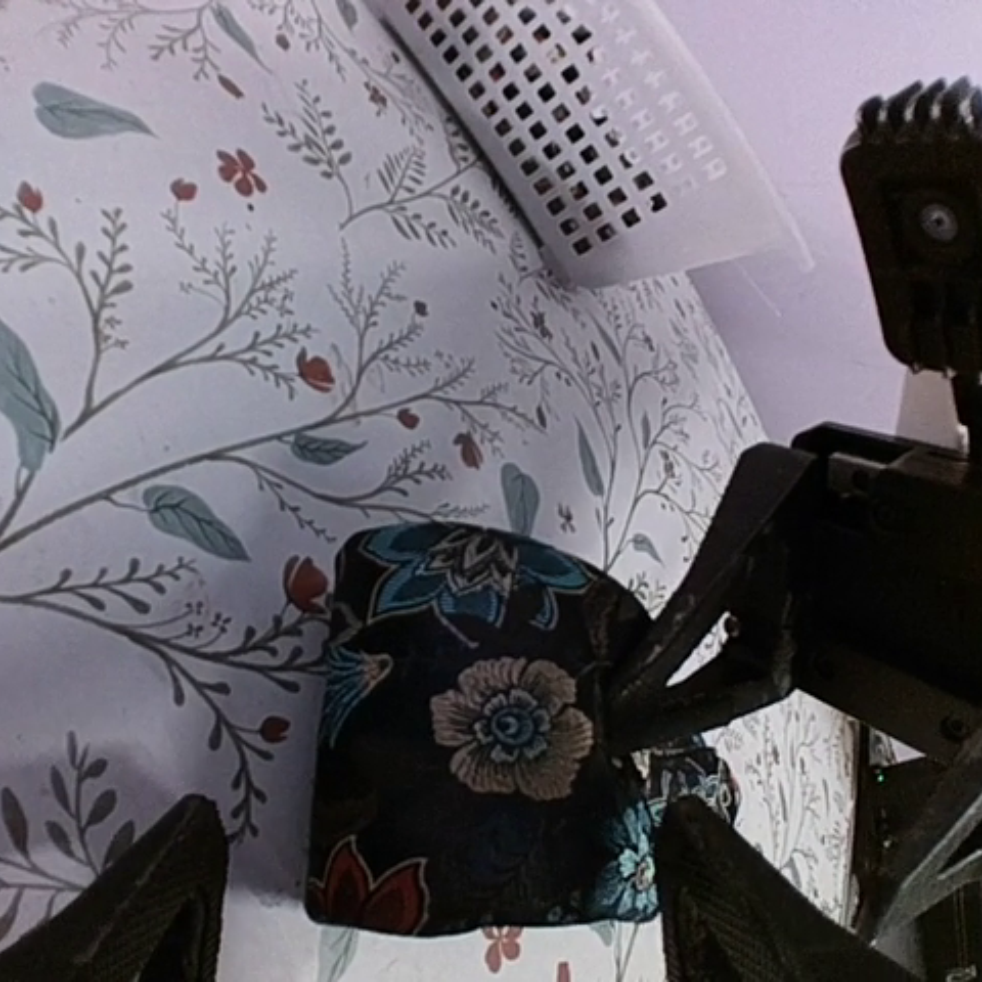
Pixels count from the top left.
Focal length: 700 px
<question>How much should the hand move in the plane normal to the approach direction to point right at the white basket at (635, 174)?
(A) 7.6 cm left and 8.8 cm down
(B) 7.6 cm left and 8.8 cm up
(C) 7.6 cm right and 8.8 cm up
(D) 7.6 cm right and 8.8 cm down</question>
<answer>C</answer>
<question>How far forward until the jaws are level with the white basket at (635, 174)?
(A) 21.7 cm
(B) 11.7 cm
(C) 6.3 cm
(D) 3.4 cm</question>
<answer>A</answer>
